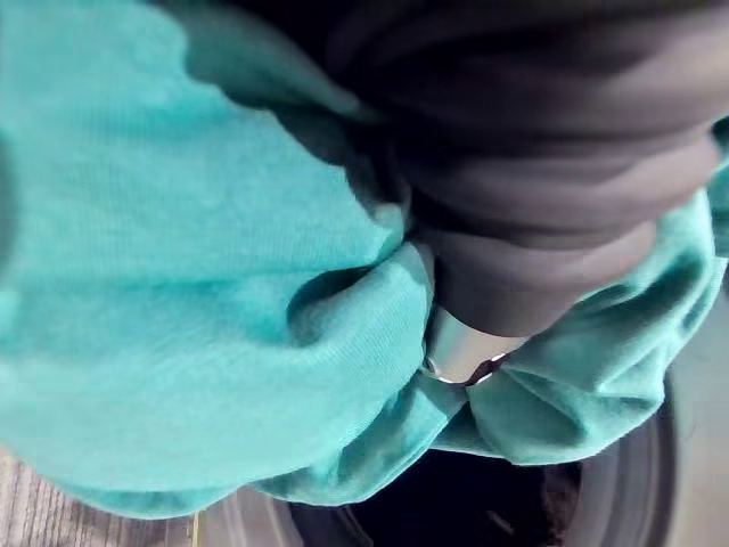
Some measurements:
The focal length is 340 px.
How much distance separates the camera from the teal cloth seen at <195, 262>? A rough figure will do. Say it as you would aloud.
Six centimetres
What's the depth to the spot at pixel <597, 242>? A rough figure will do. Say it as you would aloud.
Six centimetres
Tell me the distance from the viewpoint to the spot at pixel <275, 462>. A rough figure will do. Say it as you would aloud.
Seven centimetres
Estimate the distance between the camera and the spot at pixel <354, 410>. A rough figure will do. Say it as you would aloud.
Seven centimetres
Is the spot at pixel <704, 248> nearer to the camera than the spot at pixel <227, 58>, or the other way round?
The spot at pixel <227, 58>
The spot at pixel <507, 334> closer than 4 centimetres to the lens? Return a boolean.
False
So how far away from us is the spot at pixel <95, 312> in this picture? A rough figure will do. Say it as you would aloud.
Six centimetres
